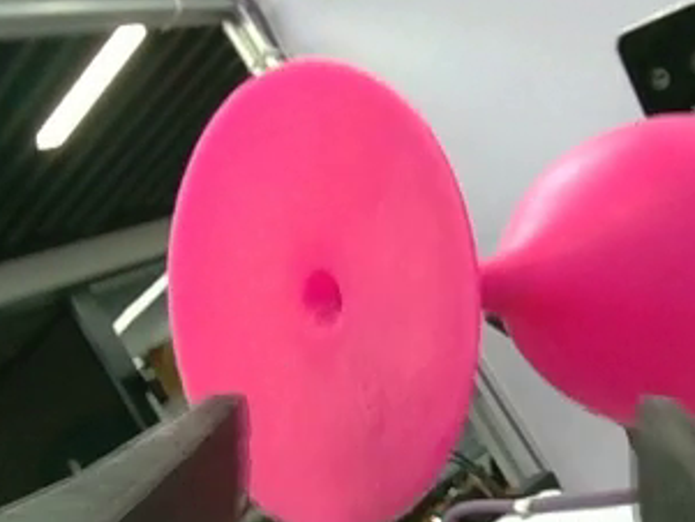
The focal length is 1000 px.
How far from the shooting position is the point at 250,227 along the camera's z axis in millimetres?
164

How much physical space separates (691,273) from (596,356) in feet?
0.085

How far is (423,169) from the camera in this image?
14.0 cm

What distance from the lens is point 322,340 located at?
0.512ft

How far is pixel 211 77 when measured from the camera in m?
4.115

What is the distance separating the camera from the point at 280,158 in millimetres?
158

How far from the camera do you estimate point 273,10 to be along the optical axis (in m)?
0.951

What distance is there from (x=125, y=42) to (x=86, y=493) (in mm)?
3546

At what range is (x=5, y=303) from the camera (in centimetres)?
461.1

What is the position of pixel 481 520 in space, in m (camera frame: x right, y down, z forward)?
(0.076, 0.145, 0.547)

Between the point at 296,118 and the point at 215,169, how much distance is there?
20 millimetres

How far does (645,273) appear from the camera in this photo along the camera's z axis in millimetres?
195

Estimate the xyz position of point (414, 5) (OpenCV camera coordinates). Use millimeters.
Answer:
(61, -217, 852)

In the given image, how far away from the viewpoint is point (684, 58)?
342 mm

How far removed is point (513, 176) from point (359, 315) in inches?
27.62

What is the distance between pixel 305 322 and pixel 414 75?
73.6 centimetres

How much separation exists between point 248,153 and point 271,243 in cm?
1.5

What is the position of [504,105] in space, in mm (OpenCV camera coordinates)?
(133, -130, 821)
